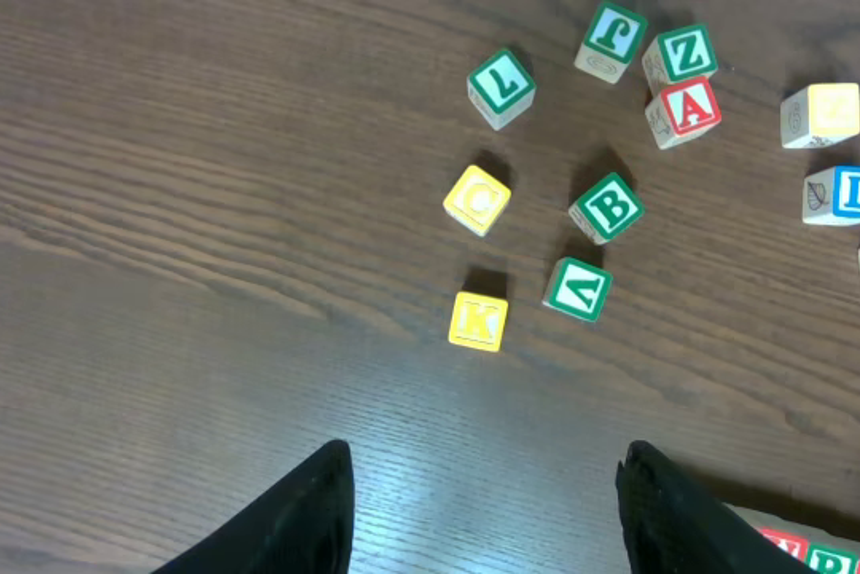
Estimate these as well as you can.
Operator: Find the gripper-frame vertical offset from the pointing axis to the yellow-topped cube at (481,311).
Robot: Go 72 millimeters down.
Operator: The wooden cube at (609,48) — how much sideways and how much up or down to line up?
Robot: Shift 74 millimeters right and 65 millimeters up.
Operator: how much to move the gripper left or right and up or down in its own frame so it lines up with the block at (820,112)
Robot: Go 198 millimeters right and 32 millimeters up.
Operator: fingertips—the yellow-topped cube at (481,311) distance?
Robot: 205 millimeters from the fingertips.
